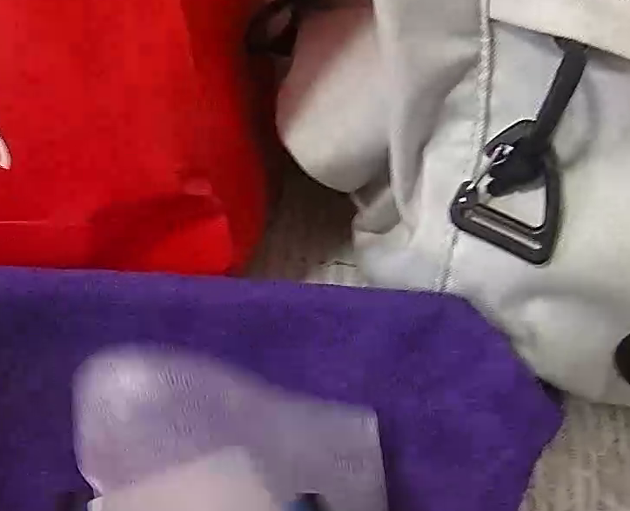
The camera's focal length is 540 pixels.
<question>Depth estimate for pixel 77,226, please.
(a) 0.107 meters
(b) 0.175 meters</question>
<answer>(b) 0.175 meters</answer>
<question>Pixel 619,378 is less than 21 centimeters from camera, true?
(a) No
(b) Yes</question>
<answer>(b) Yes</answer>
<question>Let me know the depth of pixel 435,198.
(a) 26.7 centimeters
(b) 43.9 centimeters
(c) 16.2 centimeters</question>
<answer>(c) 16.2 centimeters</answer>
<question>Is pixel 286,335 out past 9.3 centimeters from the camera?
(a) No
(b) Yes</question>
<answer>(b) Yes</answer>
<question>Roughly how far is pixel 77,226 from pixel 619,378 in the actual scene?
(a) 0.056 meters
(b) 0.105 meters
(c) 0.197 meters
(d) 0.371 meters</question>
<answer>(c) 0.197 meters</answer>
